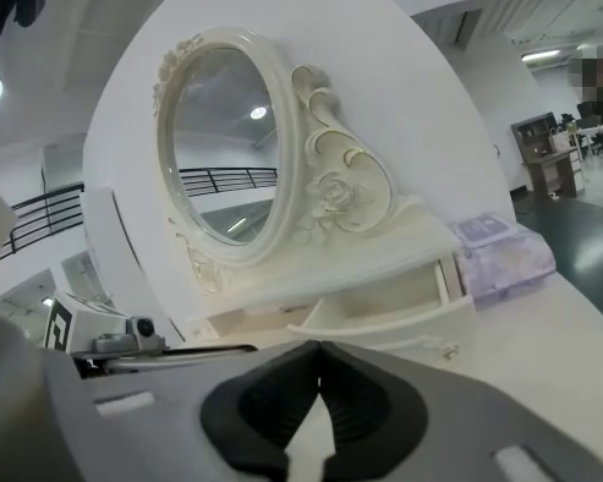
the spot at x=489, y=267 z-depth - 0.131 meters
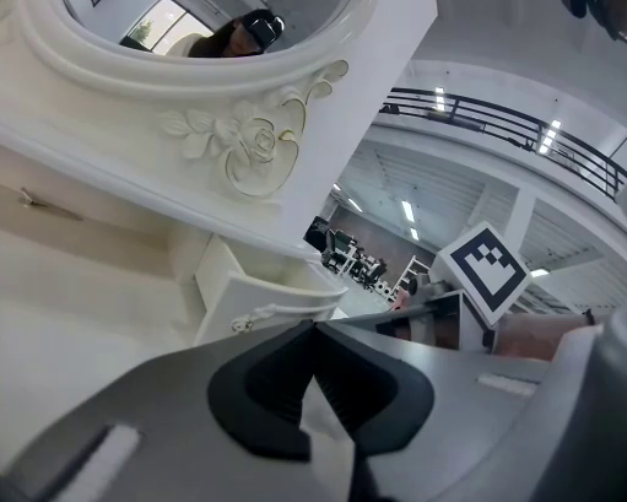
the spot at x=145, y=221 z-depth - 0.189 meters
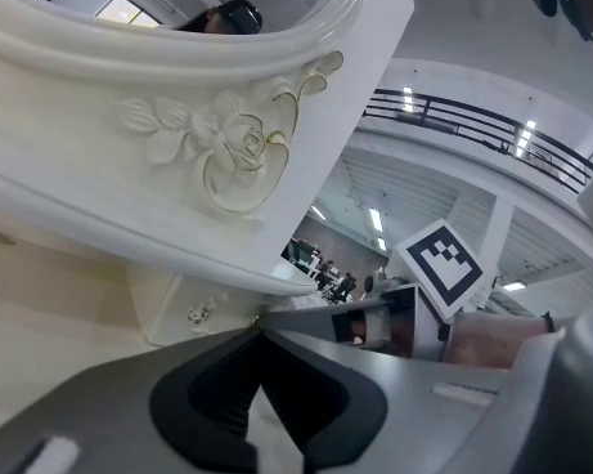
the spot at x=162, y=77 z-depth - 0.111 meters
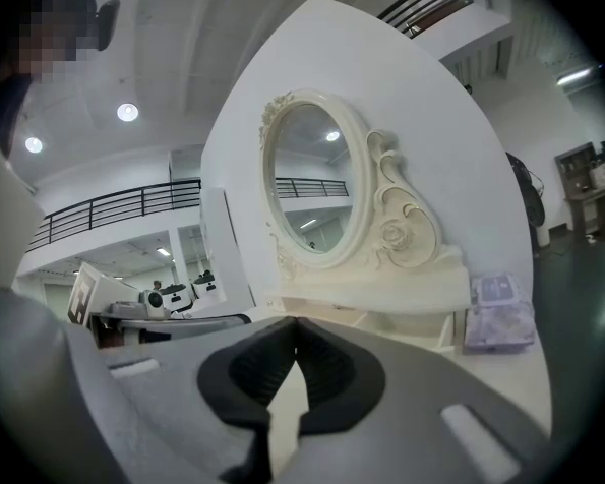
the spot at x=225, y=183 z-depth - 1.411 meters
